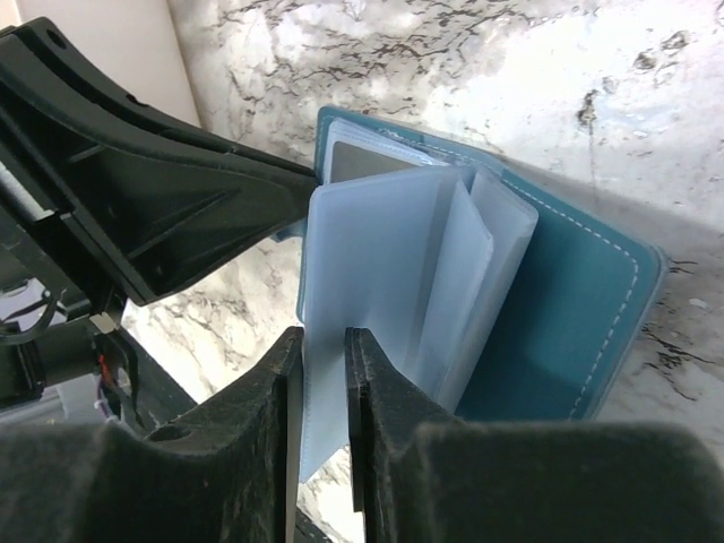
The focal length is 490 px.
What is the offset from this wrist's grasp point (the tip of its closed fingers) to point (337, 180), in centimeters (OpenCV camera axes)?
(0.1, -5.5, 4.4)

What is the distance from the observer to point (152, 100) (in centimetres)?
25.6

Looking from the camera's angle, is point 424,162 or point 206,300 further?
point 206,300

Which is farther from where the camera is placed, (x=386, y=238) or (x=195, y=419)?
(x=386, y=238)

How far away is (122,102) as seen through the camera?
180 millimetres

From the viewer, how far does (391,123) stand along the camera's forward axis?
18.0 cm

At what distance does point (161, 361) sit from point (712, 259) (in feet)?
1.32

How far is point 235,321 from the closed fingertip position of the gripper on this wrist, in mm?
172

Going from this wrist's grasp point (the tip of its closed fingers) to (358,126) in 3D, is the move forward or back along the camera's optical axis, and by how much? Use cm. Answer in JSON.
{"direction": "forward", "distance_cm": 3.8}

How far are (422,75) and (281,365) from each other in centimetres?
11.6

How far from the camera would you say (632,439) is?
34 mm

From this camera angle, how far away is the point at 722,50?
0.370 ft

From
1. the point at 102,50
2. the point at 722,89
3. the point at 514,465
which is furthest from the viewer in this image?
the point at 102,50

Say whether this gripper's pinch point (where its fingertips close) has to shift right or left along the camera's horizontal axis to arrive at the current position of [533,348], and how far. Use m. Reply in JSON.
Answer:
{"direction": "right", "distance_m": 0.062}

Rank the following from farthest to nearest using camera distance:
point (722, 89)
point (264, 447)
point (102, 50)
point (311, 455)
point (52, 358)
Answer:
point (52, 358), point (102, 50), point (311, 455), point (722, 89), point (264, 447)

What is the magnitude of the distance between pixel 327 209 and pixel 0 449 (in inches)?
3.84

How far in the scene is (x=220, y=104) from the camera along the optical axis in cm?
26.4

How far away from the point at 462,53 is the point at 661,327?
0.10 meters

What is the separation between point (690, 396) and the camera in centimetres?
13.3

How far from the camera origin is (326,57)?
0.659 ft

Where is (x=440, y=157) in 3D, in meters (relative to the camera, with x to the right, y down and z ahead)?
(0.026, -0.037, 0.161)

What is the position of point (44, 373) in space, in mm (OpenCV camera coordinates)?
(-322, 104, 484)

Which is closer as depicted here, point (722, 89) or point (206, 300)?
point (722, 89)

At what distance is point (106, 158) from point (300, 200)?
7.3cm

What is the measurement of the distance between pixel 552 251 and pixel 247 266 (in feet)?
0.61

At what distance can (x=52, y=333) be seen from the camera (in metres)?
0.49

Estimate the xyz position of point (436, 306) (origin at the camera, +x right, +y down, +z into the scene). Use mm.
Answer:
(22, 10, 149)
